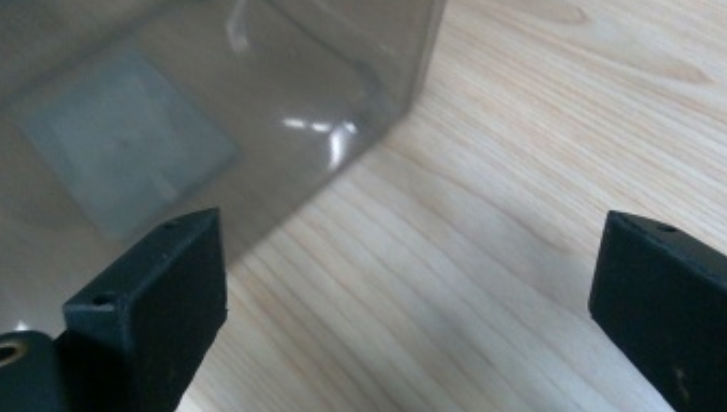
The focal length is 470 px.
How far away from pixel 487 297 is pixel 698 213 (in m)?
0.075

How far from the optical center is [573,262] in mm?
142

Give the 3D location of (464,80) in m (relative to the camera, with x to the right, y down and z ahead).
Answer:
(0.038, -0.047, 0.177)

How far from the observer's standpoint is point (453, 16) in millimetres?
193

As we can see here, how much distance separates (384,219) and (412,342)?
0.130 ft

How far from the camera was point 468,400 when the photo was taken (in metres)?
0.125

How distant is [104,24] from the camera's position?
0.197 m

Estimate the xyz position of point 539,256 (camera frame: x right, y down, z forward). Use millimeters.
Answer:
(54, 16, 143)

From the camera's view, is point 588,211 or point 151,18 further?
point 151,18

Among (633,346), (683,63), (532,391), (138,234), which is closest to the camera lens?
(633,346)

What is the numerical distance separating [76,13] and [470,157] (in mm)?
179

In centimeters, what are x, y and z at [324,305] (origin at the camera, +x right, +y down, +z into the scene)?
(-1.1, 3.0, 13.8)

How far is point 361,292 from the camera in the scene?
14.0 cm

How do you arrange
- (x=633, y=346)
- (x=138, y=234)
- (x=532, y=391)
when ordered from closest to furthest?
1. (x=633, y=346)
2. (x=532, y=391)
3. (x=138, y=234)

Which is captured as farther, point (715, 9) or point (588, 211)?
point (715, 9)

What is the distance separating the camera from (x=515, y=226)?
0.486 ft

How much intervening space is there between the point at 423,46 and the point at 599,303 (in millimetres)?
126

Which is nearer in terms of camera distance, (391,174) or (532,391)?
(532,391)

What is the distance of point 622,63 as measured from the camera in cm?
17.9

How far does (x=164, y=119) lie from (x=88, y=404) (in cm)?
13.0

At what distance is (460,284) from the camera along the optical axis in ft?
0.459

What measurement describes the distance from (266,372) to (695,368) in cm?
10.0

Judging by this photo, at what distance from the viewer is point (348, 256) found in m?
0.145
